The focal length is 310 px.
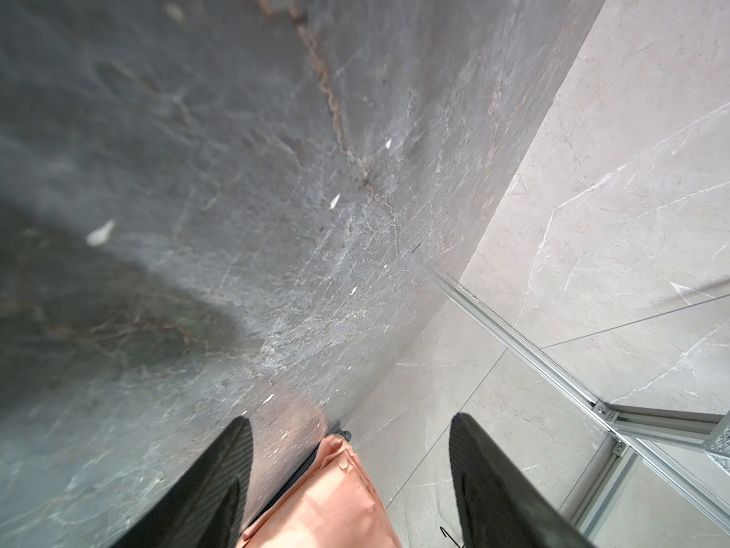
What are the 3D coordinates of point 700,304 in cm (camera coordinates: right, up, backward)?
(35.8, -3.0, -34.3)

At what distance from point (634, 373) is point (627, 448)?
26.3cm

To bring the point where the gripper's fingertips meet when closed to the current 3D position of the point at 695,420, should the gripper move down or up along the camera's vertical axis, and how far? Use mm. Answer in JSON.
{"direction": "down", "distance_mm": 166}

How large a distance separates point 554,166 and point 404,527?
2.441 ft

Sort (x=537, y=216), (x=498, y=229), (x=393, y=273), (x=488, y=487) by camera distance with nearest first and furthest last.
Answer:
(x=488, y=487), (x=393, y=273), (x=537, y=216), (x=498, y=229)

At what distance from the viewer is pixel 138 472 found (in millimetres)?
102

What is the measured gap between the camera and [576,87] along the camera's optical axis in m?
0.26

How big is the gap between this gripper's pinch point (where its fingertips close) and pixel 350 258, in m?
0.06

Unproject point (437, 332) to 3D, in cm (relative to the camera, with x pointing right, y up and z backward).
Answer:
(19.0, -14.2, -82.1)

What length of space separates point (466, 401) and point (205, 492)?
788 millimetres

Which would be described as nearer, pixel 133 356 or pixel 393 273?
pixel 133 356

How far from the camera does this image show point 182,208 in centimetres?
5.4

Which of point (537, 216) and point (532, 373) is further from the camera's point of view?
point (532, 373)

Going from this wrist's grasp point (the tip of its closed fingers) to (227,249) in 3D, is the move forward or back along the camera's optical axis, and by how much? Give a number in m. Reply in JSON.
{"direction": "back", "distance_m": 0.027}

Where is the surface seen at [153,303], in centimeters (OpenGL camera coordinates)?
(-4.4, -0.6, -6.2)

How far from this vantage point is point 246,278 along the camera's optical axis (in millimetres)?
81

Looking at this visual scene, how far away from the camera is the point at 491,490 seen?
0.216 ft

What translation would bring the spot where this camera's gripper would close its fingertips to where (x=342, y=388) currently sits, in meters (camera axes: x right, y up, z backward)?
(-0.020, -0.068, -0.239)

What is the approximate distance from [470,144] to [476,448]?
0.13 meters

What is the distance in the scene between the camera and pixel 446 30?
81 mm

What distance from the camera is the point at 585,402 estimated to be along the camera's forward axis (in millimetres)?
714

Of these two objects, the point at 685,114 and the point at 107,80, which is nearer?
the point at 107,80

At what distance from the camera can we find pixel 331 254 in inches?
4.38

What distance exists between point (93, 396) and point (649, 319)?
0.55m

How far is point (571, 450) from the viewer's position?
71.0cm

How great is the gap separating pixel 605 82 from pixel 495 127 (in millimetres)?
157

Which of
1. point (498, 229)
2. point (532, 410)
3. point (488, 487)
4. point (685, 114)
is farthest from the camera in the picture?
point (532, 410)
